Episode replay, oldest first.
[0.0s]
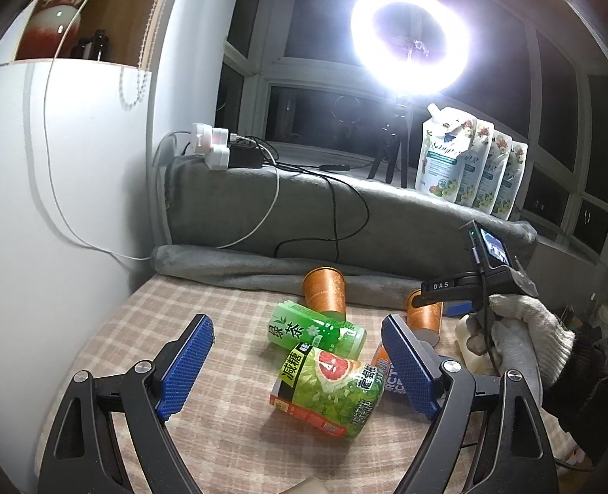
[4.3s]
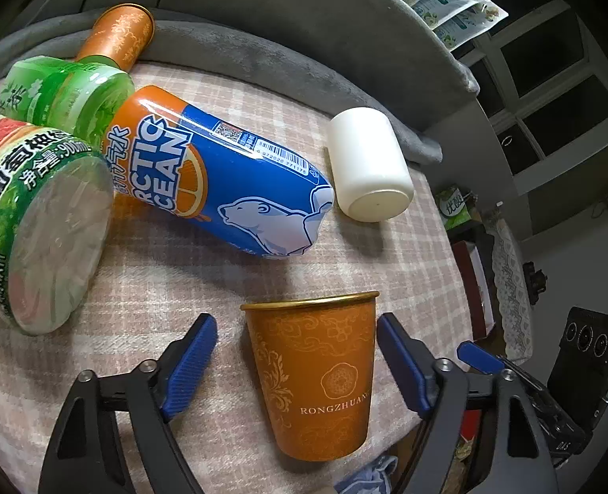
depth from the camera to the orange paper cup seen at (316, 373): 9.2 cm
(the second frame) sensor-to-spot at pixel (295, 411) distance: 9.3 cm
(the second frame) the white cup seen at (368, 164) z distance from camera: 19.0 cm
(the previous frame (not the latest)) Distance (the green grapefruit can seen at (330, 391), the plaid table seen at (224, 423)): 12.6 cm
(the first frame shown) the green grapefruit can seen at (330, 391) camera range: 19.2 cm
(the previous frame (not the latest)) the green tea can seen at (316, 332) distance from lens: 28.6 cm
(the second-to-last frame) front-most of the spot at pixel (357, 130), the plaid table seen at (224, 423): the plaid table seen at (224, 423)
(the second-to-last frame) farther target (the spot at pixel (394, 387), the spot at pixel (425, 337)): the spot at pixel (425, 337)
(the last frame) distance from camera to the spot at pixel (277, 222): 11.9 cm
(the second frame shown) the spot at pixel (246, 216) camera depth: 11.5 cm
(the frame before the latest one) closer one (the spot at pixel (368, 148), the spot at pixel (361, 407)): the spot at pixel (361, 407)
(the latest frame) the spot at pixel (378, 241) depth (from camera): 25.3 cm
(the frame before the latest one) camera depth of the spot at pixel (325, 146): 114.8 cm
